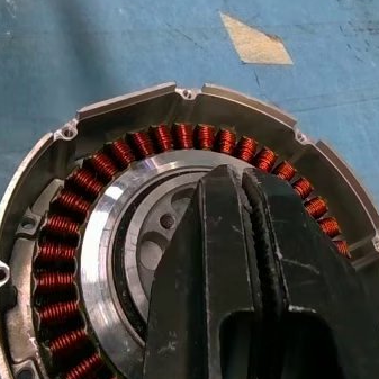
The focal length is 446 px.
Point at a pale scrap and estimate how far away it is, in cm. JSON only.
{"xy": [255, 41], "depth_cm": 18.1}
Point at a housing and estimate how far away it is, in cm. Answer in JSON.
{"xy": [159, 101], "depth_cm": 11.9}
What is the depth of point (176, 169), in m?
0.11
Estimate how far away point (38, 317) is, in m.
0.09
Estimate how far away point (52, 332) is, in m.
0.09
